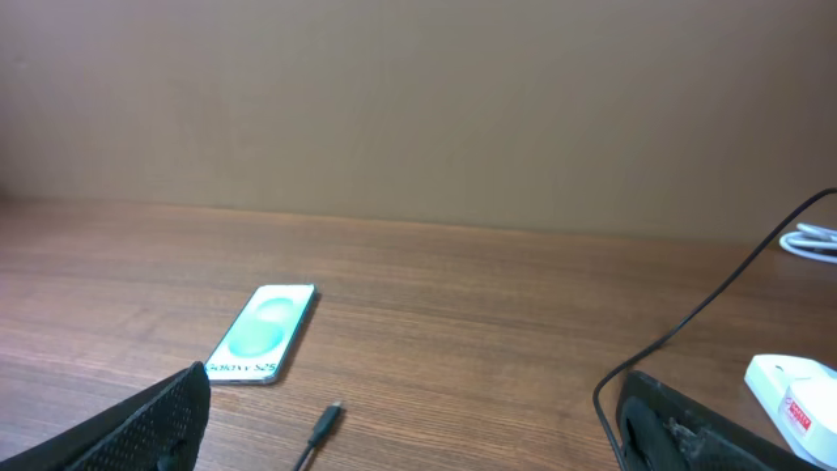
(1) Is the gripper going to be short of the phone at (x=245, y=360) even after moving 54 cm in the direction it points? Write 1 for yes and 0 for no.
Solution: 0
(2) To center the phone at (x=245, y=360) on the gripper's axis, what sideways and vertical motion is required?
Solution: Left 5.9 in and down 7.2 in
